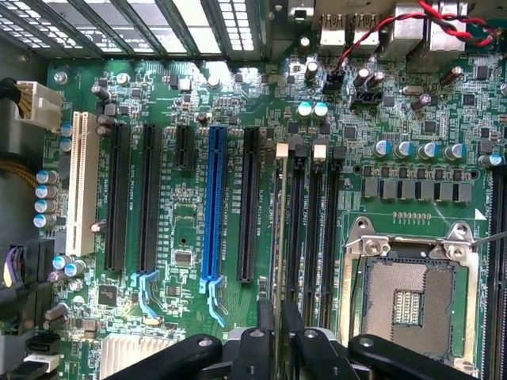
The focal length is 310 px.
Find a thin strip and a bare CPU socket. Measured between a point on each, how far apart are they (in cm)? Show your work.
Thin strip: at (277, 238), depth ~ 18.6 cm
Bare CPU socket: at (408, 301), depth ~ 18.0 cm
Gap across the image ~ 8.4 cm
Depth gap = 18.6 - 18.0 = 0.6 cm
Distance = sqrt(gap across the image**2 + depth gap**2) = sqrt(8.4**2 + 0.6**2) = 8.4 cm
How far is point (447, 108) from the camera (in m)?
0.18
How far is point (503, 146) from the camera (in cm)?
17.8
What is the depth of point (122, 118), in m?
0.20
